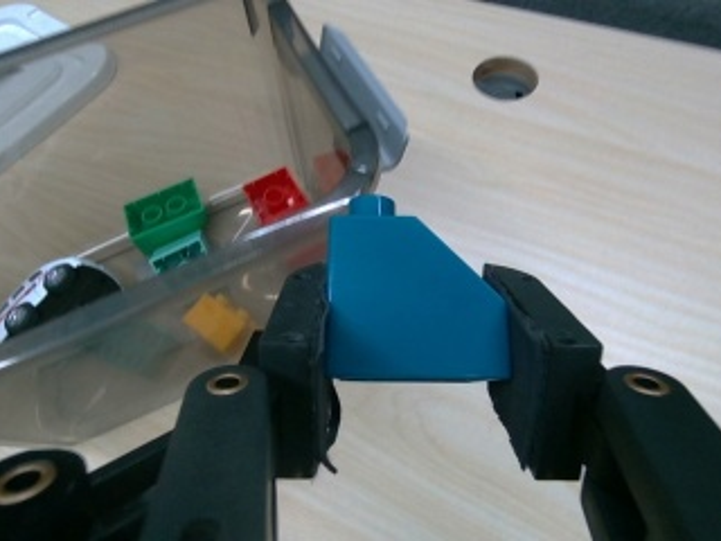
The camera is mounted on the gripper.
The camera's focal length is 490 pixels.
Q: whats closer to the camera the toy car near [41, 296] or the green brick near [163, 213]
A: The toy car.
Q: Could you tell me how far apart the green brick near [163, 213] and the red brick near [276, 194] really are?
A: 7.4 cm.
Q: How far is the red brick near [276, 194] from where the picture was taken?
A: 31.8 cm.
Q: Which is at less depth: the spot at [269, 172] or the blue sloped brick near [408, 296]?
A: The blue sloped brick near [408, 296].
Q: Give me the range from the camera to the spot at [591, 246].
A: 29.9 cm.
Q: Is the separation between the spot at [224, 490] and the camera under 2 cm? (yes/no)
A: No.
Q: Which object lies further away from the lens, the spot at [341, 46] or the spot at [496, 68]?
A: The spot at [496, 68].
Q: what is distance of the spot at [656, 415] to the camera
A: 6.2 cm.
